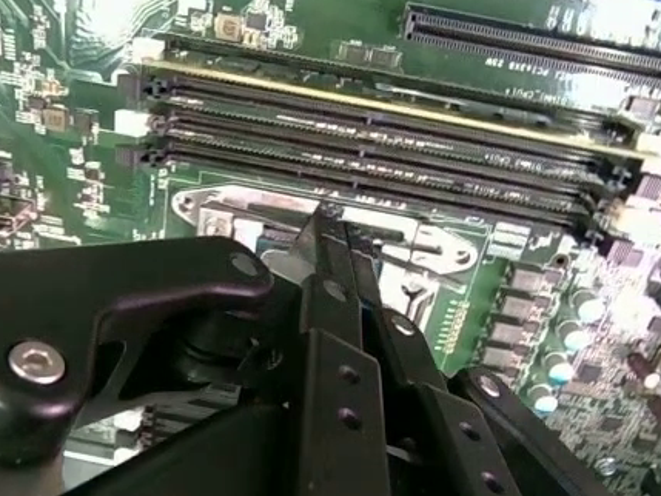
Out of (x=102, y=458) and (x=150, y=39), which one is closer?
(x=150, y=39)

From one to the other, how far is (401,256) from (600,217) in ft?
0.197

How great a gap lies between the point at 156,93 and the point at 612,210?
13.6cm

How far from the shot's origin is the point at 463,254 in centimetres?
20.8

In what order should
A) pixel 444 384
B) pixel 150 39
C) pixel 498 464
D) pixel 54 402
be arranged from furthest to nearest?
pixel 150 39, pixel 444 384, pixel 498 464, pixel 54 402

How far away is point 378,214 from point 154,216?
0.075 m

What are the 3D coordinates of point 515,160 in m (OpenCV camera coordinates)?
(0.056, -0.026, 0.193)

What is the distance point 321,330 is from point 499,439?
37 mm

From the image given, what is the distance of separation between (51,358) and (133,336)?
0.067 ft

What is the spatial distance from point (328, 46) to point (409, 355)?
104 millimetres

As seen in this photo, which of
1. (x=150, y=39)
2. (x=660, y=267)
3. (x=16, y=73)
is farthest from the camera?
(x=660, y=267)

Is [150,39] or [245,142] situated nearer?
[150,39]

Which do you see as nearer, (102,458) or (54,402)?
(54,402)

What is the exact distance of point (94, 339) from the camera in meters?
0.077

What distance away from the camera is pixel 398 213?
20.4 cm

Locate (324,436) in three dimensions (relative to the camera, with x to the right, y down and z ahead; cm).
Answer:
(-0.1, 2.3, 7.5)

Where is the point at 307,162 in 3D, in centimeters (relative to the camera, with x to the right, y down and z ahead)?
(-0.8, -2.7, 19.6)

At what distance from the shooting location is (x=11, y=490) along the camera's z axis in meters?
0.064

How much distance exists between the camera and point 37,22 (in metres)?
0.181

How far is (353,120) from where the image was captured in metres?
0.188

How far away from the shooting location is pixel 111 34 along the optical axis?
0.182 m

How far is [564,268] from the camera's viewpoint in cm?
21.0

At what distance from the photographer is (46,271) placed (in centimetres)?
8.3
